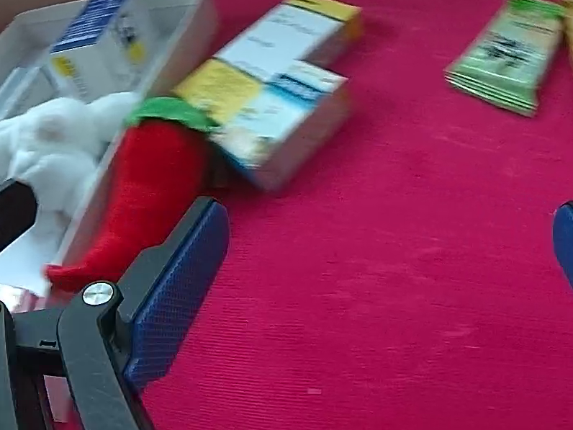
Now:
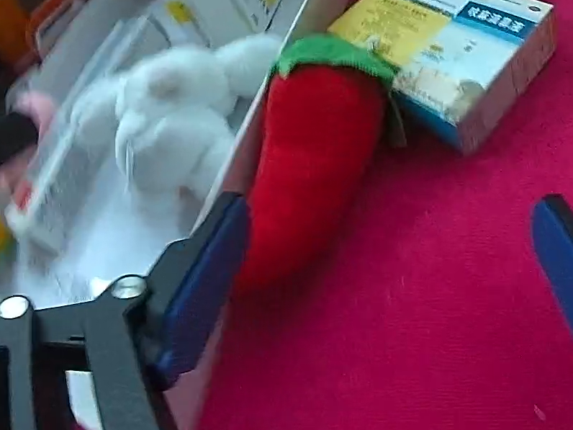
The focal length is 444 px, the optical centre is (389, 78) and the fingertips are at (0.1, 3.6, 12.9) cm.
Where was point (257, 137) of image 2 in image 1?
[112, 175]
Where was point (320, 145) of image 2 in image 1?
[156, 183]
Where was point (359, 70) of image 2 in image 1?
[186, 126]
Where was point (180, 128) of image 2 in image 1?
[59, 164]
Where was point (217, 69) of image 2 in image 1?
[89, 119]
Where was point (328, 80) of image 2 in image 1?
[164, 133]
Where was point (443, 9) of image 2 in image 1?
[260, 78]
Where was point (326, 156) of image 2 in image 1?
[160, 191]
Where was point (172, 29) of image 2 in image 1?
[58, 80]
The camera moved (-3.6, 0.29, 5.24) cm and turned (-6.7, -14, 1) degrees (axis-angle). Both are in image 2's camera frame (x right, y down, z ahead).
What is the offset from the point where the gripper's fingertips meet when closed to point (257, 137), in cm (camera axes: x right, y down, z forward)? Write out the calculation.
Match in image 1: (112, 175)
Lens distortion: too large to triangulate
Estimated depth ≈ 17.0 cm
Right of the camera ≈ -5.3 cm
Down from the camera ≈ 2.3 cm
Offset = (right, down, depth) - fingertips = (-5.3, 2.3, 17.0) - (0.1, 3.6, 12.9) = (-5.4, -1.3, 4.1) cm
Would the fingertips close on that exact spot? no
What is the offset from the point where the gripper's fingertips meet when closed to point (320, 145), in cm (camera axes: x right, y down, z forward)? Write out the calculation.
Match in image 1: (156, 183)
Lens distortion: too large to triangulate
Estimated depth ≈ 15.5 cm
Right of the camera = (x - centre x) × depth / focal length = (320 - 389) × 15.5 / 444 = -2.4 cm
Down from the camera = (y - centre y) × depth / focal length = (145 - 78) × 15.5 / 444 = 2.3 cm
Offset = (right, down, depth) - fingertips = (-2.4, 2.3, 15.5) - (0.1, 3.6, 12.9) = (-2.5, -1.3, 2.6) cm
Would the fingertips close on that exact spot? no
